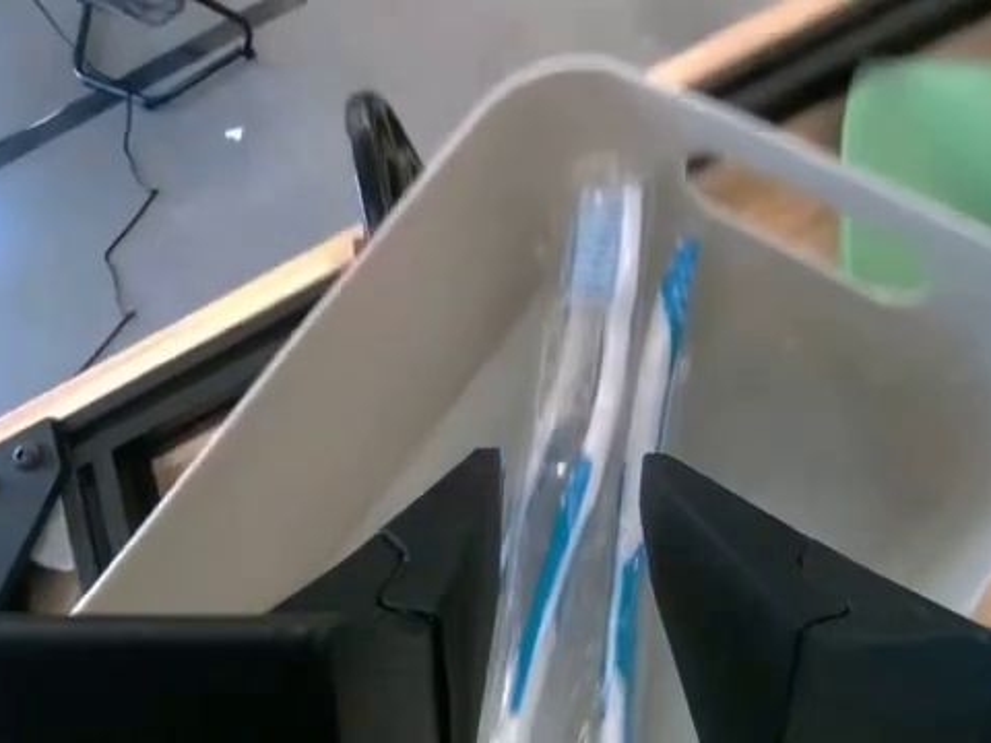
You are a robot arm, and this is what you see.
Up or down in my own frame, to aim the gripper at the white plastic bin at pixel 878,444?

Move the gripper down.

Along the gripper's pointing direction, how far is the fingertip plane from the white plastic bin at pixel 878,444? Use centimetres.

Approximately 6.6 centimetres.

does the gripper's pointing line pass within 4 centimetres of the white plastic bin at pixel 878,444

No

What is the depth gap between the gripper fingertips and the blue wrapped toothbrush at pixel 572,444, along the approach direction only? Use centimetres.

Still 5.2 centimetres.

